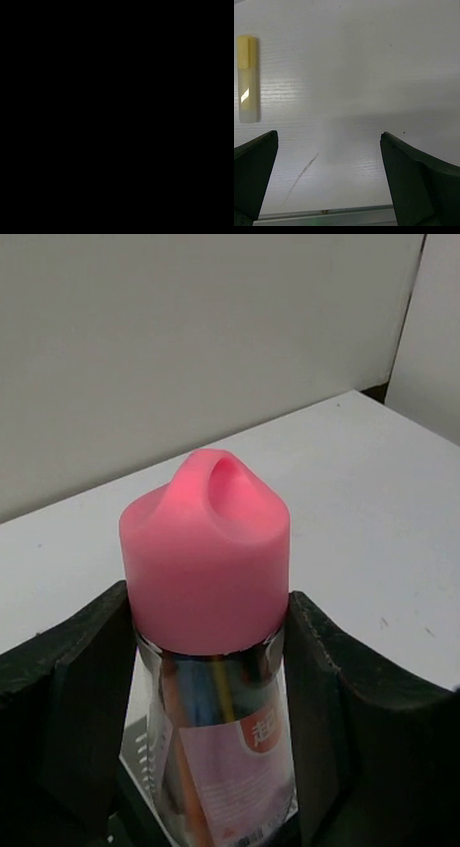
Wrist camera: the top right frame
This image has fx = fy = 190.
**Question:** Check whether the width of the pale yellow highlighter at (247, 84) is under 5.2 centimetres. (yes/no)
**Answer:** Yes

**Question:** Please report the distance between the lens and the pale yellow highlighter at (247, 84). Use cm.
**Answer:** The camera is 24.7 centimetres from the pale yellow highlighter at (247, 84).

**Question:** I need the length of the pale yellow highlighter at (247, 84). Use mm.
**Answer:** Around 117 millimetres long.

